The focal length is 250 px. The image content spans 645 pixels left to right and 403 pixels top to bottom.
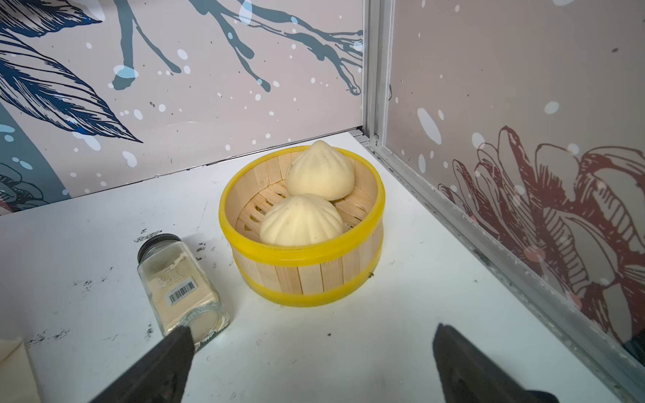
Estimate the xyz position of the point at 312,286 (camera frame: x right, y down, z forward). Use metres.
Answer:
(-0.009, 0.066, 0.208)

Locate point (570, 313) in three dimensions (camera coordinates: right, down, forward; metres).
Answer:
(0.234, 0.098, 0.244)

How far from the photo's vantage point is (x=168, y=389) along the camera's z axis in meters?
0.080

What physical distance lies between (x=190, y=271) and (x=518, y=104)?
343mm

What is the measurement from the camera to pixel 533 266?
0.940 ft

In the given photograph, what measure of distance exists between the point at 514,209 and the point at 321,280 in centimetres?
23.8

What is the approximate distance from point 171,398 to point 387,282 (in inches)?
7.51

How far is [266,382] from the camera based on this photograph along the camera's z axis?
0.181m

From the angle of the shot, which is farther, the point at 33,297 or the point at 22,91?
the point at 22,91

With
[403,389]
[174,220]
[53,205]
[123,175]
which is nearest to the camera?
[403,389]

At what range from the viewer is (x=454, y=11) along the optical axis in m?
0.291

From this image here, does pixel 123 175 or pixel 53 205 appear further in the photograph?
pixel 123 175

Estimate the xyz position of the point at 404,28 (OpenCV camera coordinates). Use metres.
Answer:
(0.124, -0.248, 0.380)

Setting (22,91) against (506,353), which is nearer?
(506,353)

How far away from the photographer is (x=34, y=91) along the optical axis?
34.1 centimetres

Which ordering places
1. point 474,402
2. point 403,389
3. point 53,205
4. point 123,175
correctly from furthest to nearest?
point 123,175 → point 53,205 → point 403,389 → point 474,402

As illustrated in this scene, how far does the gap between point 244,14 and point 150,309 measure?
396 mm

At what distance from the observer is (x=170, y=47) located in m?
0.366

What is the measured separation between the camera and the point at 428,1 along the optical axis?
32.4 centimetres

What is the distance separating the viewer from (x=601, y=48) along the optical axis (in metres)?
0.187

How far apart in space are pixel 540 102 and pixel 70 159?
2.108 feet

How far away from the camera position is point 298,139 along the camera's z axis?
508 mm

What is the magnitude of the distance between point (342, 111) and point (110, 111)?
404 mm
